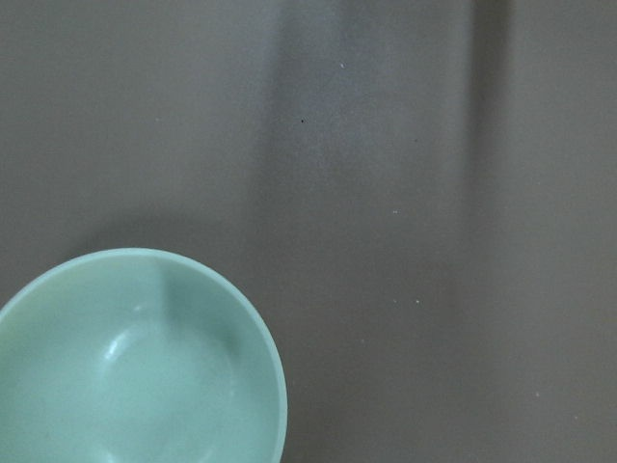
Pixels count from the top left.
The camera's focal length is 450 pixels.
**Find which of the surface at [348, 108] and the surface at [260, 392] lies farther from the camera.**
surface at [348, 108]

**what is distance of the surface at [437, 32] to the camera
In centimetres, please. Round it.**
28

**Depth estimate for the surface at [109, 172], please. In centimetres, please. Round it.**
26

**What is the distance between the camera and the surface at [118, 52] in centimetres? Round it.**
27

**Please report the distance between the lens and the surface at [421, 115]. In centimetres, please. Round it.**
27

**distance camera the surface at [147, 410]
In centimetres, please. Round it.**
23

